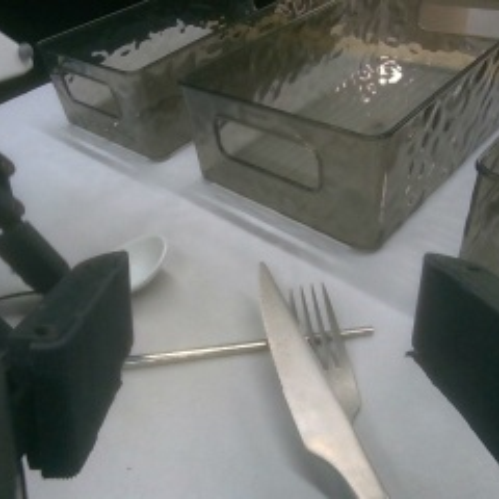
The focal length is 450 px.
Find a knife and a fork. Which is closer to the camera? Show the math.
Knife: pixel (323, 423), depth ≈ 17.6 cm
Fork: pixel (323, 333), depth ≈ 22.5 cm
Depths: 17.6 < 22.5
Answer: knife
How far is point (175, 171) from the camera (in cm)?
36.0
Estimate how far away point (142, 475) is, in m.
0.188
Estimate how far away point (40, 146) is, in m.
0.427
